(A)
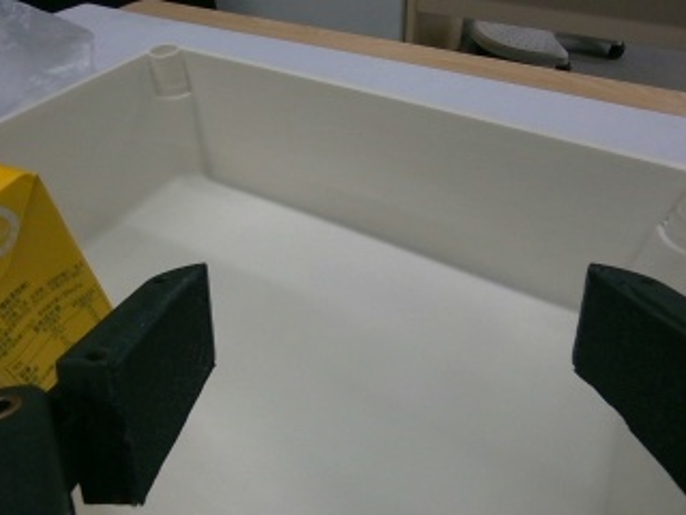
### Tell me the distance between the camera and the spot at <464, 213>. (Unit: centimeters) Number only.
22.5

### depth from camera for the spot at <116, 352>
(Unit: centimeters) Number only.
6.6

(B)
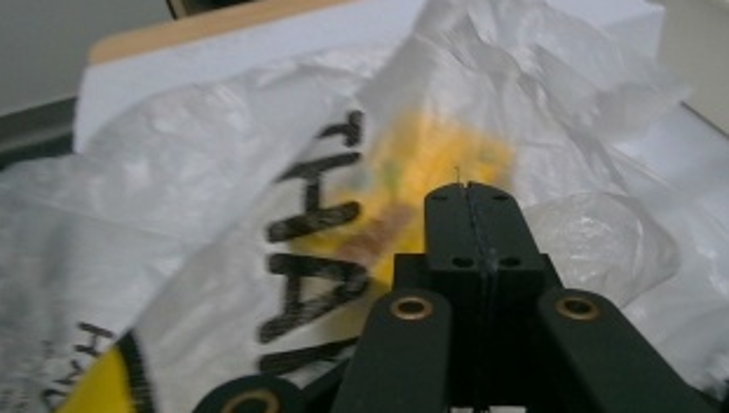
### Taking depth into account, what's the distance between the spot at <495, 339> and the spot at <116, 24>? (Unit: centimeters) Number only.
150.5

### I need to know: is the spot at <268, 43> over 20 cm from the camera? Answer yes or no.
yes

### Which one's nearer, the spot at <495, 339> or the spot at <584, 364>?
spot at <584, 364>

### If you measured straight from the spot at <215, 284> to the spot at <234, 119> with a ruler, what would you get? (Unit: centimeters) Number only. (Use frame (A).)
9.7

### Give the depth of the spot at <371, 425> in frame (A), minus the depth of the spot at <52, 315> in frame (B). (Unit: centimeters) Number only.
-4.0

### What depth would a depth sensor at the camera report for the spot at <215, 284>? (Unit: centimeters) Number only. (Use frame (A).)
24.1

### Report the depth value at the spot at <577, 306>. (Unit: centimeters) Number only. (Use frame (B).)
7.0

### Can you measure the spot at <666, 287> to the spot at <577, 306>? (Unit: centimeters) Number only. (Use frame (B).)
19.6

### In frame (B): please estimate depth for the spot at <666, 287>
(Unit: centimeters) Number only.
22.9

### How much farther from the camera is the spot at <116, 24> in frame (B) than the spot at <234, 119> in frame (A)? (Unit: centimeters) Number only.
107.9

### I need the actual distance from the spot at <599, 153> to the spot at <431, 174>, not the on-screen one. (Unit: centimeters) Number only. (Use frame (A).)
7.2

